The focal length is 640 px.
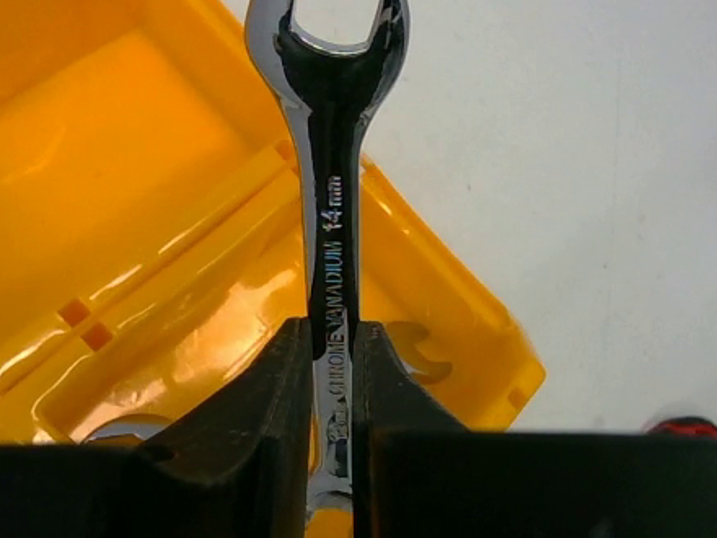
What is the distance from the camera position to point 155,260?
193 mm

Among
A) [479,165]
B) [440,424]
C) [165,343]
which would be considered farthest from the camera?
[479,165]

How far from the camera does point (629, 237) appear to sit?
0.366m

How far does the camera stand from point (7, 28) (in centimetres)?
23.2

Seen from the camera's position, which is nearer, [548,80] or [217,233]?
[217,233]

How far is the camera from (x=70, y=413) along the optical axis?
18.2 cm

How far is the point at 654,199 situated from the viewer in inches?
15.01

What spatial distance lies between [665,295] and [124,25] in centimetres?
31.9

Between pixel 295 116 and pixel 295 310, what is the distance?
167 millimetres

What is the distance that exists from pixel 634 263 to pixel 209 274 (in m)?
0.258

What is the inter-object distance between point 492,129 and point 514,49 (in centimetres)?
6.0

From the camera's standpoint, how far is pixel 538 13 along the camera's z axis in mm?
392

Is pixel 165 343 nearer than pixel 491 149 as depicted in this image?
Yes

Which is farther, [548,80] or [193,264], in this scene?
[548,80]

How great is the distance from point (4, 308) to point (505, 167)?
0.830 feet

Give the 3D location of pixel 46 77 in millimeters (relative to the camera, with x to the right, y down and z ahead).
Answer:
(-135, -83, 272)

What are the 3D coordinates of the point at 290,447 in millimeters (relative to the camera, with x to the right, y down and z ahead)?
(-10, 27, 97)

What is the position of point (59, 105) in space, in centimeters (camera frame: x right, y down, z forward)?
(-12.9, -7.1, 27.3)

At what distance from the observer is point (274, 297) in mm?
283

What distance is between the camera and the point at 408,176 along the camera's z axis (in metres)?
0.327

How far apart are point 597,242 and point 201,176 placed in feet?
0.717

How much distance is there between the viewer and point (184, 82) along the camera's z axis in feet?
0.972

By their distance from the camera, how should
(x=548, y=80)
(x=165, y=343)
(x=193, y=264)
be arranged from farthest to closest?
1. (x=548, y=80)
2. (x=165, y=343)
3. (x=193, y=264)
